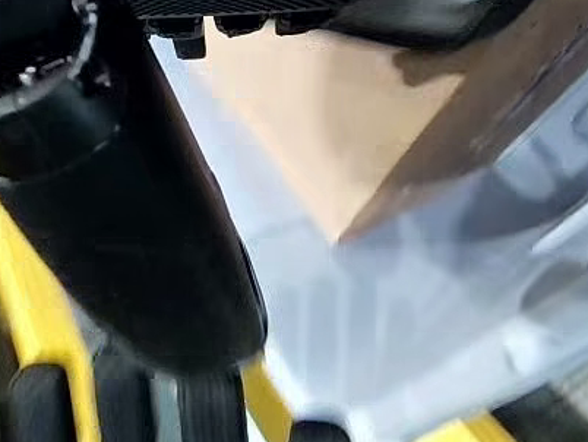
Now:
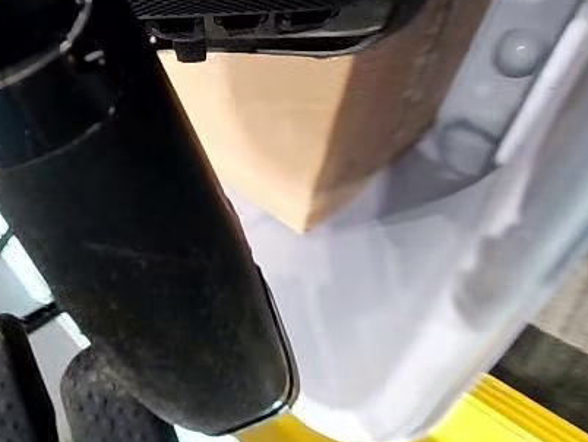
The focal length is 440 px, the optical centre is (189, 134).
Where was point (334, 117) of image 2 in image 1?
[406, 174]
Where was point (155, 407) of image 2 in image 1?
on the gripper
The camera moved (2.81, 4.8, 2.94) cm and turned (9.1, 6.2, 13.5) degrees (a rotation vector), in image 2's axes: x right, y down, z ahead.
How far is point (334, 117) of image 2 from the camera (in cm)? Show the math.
In image 1: (406, 174)
Lens distortion: small
With the camera's turn undone = (406, 174) rotated by (-9.1, -6.2, -13.5) degrees = (364, 196)
Disparity in y = 196 - 117 = 79 px
Pixels from centre = 196 - 134 = 62 px
Depth = (focal length × move down - pixels from centre × move ahead) / disparity = (440 × 4.8 - 62 × 2.94) / 79 = (2112 - 182.28) / 79 = 1929.72 / 79 = 24.4 cm
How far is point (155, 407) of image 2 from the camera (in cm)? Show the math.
In image 1: it moves with the camera, so can't triangulate
Depth by eye ≈ 8.4 cm
